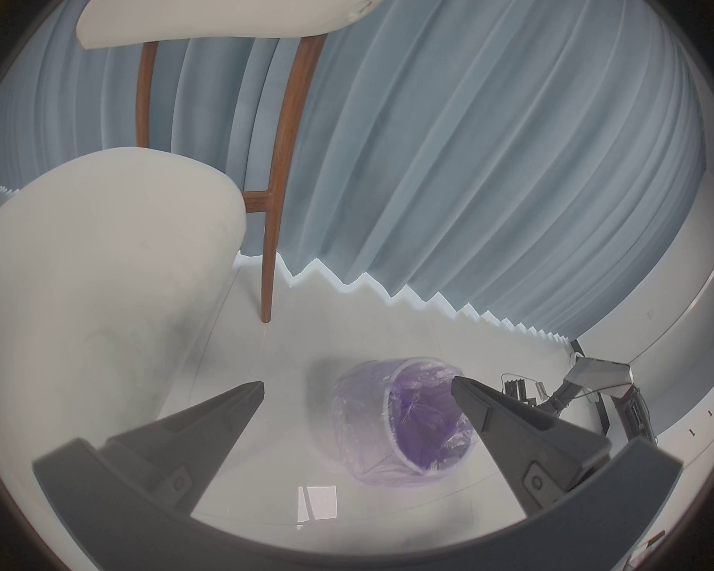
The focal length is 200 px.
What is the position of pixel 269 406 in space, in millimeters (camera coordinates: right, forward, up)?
(-209, 422, -292)

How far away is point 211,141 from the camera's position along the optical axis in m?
0.380

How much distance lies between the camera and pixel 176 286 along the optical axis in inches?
4.49

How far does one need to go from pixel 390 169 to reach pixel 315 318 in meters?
0.491

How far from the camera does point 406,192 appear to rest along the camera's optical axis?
53.0cm

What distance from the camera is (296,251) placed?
0.603 m

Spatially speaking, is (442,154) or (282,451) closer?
(282,451)

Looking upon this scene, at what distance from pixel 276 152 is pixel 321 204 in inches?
11.60

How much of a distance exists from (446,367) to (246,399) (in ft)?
1.365

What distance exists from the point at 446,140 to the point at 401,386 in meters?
0.611

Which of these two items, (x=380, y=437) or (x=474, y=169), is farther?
(x=474, y=169)

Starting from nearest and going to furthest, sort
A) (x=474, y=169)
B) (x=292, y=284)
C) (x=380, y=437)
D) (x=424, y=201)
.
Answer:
1. (x=380, y=437)
2. (x=474, y=169)
3. (x=424, y=201)
4. (x=292, y=284)

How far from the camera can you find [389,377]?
33.9 centimetres

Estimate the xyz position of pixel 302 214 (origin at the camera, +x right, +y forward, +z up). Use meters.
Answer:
(-0.151, 0.529, 0.195)

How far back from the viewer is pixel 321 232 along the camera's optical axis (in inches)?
25.96

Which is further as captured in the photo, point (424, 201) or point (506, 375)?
point (506, 375)

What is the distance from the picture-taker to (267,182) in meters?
0.457

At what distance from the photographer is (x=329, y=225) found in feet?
2.192

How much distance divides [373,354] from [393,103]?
0.716 m

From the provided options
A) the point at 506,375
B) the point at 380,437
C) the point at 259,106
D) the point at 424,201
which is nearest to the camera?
the point at 380,437

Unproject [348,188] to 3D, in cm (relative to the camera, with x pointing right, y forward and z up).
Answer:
(-2.5, 57.3, 29.3)

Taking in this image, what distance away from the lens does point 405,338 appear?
73.6 cm

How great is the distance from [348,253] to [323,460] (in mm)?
607
